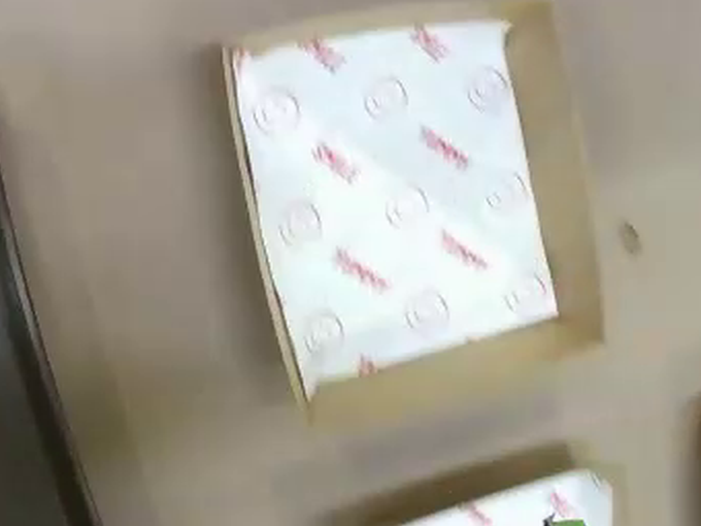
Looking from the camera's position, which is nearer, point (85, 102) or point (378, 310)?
point (85, 102)

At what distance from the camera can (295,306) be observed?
0.297 m

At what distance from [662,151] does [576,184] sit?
7.2 cm

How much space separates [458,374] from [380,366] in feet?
0.108

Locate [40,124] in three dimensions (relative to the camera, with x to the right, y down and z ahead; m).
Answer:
(-0.120, -0.055, 0.269)

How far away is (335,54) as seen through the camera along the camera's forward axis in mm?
286

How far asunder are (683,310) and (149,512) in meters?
0.268

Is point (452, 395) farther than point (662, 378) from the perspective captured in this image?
No

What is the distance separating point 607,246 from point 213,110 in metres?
0.186

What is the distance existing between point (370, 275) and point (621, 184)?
12.8 cm

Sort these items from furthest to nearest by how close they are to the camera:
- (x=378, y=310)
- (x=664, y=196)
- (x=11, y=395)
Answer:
(x=664, y=196), (x=378, y=310), (x=11, y=395)

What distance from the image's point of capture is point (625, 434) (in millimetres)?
344

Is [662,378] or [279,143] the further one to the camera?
[662,378]

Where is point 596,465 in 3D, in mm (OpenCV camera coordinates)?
(118, 95, 334)

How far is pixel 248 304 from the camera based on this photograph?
295mm

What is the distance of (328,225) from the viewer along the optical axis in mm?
297

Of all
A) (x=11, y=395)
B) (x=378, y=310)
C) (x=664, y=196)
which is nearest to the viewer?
(x=11, y=395)

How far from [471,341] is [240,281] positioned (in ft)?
0.333

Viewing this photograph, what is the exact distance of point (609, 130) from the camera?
0.328m

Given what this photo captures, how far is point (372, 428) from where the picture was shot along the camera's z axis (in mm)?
311

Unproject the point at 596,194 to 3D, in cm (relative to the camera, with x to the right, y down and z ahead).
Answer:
(11.2, -3.2, 32.9)

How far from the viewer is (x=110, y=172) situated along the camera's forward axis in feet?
0.911

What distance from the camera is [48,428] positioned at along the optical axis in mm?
274
